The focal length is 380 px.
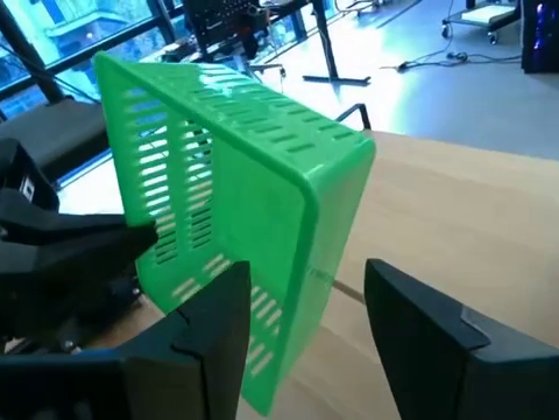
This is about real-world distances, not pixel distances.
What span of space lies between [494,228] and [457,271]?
0.167ft

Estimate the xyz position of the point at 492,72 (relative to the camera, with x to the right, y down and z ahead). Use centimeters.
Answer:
(142.8, -92.0, 253.0)

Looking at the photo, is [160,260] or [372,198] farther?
[372,198]

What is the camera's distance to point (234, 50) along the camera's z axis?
8.128 feet

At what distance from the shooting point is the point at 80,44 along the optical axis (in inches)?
125.12

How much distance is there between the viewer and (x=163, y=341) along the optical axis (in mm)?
60

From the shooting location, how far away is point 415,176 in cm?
35.9

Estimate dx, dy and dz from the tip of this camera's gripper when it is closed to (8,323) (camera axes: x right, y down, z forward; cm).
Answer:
(-12.5, 2.9, 4.8)

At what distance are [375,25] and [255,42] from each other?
2021 mm

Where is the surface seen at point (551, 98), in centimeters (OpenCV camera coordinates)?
(152.0, -62.2, 210.4)

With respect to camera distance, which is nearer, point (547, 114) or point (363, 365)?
point (363, 365)

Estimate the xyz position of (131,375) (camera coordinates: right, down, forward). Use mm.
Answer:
(-14, 15, 34)

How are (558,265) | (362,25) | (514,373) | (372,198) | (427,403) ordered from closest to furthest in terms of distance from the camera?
1. (514,373)
2. (427,403)
3. (558,265)
4. (372,198)
5. (362,25)

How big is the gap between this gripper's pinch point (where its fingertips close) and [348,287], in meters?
0.180

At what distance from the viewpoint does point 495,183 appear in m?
0.319

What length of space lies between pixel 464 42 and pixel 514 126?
1.393m

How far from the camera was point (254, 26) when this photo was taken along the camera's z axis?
7.835ft

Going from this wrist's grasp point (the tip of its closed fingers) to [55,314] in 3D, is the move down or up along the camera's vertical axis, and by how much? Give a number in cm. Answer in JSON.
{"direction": "down", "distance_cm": 2.8}

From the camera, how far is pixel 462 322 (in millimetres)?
69

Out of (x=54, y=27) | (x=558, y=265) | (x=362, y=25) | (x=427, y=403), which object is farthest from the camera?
(x=362, y=25)

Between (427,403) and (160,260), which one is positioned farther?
(160,260)

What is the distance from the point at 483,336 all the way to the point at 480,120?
2.412 m

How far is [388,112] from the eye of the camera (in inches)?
100.53

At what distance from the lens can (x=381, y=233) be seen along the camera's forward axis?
312mm

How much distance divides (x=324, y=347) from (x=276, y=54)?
3991 millimetres

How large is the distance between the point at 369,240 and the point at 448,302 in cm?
23.6

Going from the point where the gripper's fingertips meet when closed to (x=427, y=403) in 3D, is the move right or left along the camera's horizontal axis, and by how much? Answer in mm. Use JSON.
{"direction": "right", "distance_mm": 19}
